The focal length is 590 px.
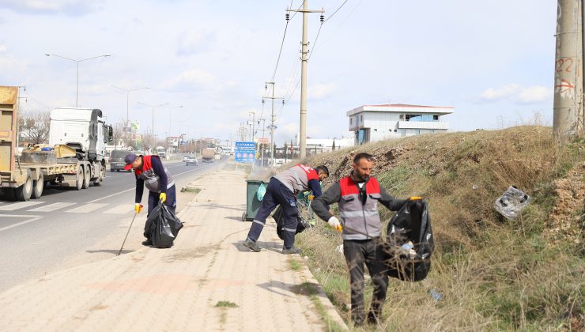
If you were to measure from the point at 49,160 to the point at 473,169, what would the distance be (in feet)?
56.9

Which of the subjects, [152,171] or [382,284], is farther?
[152,171]

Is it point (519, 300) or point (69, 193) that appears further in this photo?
point (69, 193)

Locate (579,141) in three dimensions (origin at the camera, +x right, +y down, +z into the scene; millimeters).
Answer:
(3985, -345, 8156)

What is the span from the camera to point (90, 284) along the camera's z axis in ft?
22.1

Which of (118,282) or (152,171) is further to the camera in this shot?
(152,171)

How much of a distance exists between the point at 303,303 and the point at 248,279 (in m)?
1.34

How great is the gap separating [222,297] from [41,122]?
78328 mm

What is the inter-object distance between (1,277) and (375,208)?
16.7 feet

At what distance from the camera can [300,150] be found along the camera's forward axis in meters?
23.7

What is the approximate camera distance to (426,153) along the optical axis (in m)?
13.0

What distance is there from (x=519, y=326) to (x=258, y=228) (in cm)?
465

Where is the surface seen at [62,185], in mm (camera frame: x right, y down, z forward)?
(-9944, 839, 25469)

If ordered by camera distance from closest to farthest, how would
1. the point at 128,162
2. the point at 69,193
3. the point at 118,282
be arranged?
the point at 118,282, the point at 128,162, the point at 69,193

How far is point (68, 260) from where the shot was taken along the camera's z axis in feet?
29.6

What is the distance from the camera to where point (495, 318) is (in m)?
5.64

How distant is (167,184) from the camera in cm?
947

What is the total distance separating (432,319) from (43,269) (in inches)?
223

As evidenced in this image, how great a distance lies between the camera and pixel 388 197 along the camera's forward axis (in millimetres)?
5676

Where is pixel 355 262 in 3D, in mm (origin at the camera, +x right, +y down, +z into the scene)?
(579, 893, 5422)

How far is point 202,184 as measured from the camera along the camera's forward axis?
1222 inches

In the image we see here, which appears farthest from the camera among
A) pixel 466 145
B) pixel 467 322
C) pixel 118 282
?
pixel 466 145

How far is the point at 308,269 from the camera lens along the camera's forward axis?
7773mm
